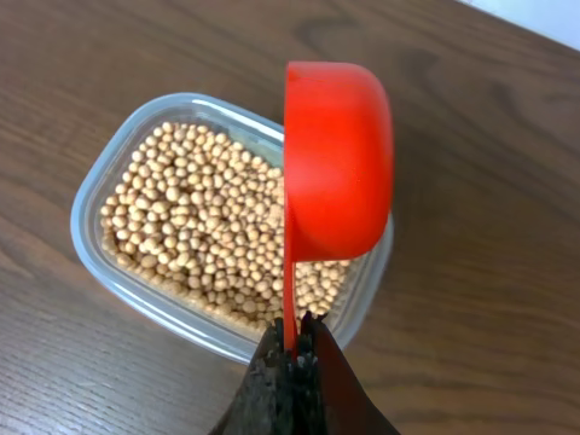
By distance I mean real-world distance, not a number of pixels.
The distance of the point at (61, 209) from the point at (18, 241) is about 33 mm.
The picture puts the point at (18, 241) at a depth of 260 mm.
Between the point at (199, 398) and the point at (539, 157), the nearer to the camera turns out to be the point at (199, 398).
The depth gap between the point at (239, 198) and the farther point at (42, 32) is 67 mm.
In camera coordinates, the point at (61, 209) has a depth of 268 mm.
The point at (539, 157) and the point at (199, 398) sit about 318 mm from each other.
The actual distance between the point at (155, 79) and the point at (42, 32) is close to 96 mm.
